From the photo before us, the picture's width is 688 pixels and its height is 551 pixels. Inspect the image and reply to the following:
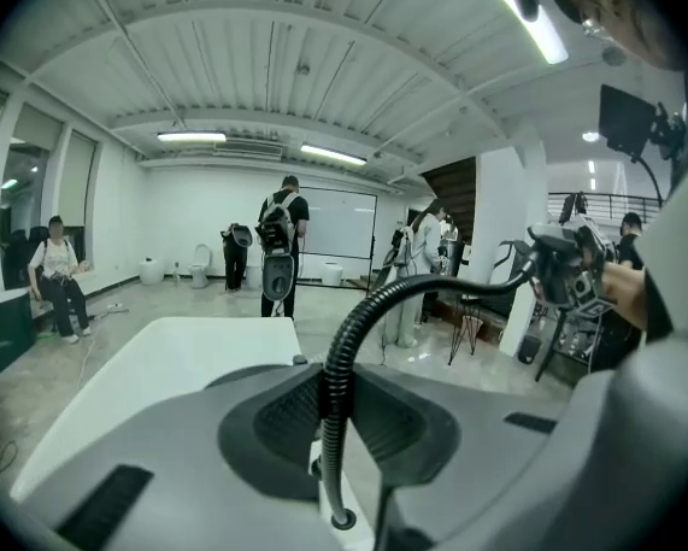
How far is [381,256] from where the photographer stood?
4640 mm

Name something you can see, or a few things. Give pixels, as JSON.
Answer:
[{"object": "hose", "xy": [362, 316]}]

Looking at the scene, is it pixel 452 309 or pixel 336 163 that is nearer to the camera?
pixel 452 309

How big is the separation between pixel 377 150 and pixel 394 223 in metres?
2.26

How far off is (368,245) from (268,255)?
134.2cm

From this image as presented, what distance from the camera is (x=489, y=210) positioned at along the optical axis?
2.17 m

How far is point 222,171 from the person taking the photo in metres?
3.00

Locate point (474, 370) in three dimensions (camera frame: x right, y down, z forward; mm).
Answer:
(1227, 890, 1395)

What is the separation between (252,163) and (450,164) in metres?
3.75

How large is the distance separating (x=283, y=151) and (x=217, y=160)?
133.9 cm

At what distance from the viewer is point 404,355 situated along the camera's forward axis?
164.4cm

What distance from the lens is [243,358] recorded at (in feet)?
2.59

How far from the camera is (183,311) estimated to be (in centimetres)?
189.0

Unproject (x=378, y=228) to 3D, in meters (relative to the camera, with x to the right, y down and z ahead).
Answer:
(0.889, -1.192, 4.493)

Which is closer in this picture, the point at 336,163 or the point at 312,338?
the point at 312,338

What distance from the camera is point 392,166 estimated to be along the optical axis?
3501 mm

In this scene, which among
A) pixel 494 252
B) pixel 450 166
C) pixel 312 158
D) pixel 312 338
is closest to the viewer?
pixel 312 338

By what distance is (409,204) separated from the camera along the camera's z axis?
15.464ft
